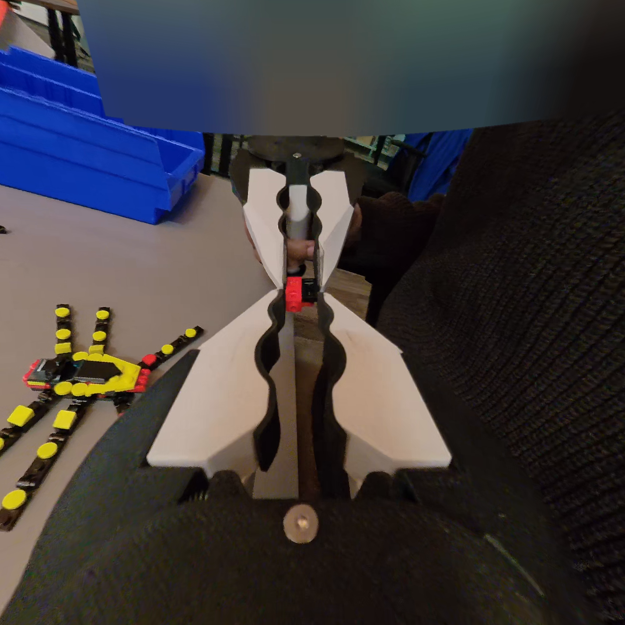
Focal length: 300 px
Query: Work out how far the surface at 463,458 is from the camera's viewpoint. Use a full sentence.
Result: The estimated depth of the surface at 463,458 from the camera is 64 millimetres.
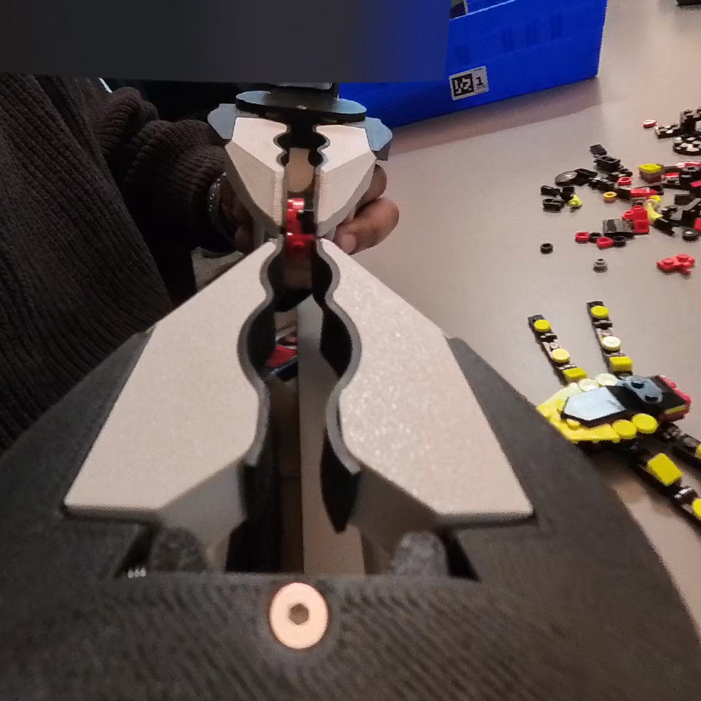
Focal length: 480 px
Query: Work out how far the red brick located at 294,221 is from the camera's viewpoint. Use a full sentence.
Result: The estimated depth of the red brick located at 294,221 from the camera is 155 millimetres.
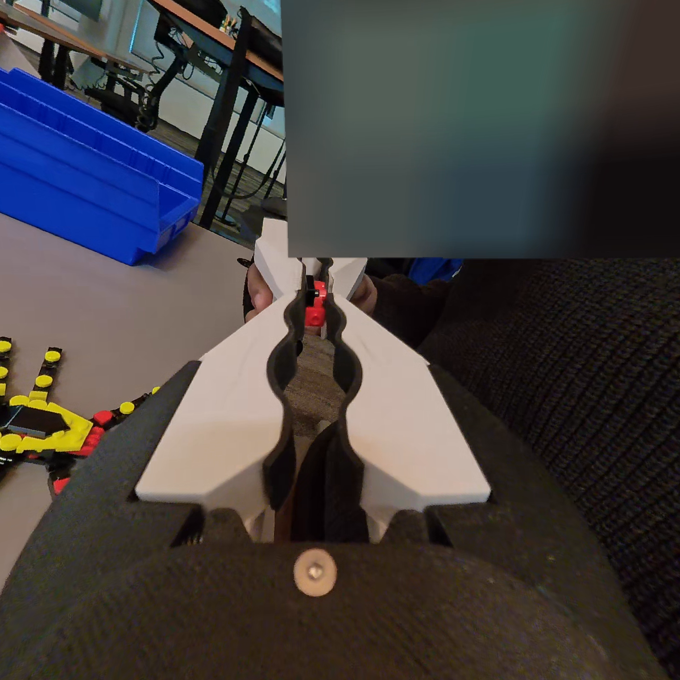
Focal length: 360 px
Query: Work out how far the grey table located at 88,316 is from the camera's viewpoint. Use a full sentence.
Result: The estimated depth of the grey table located at 88,316 from the camera is 283 millimetres.
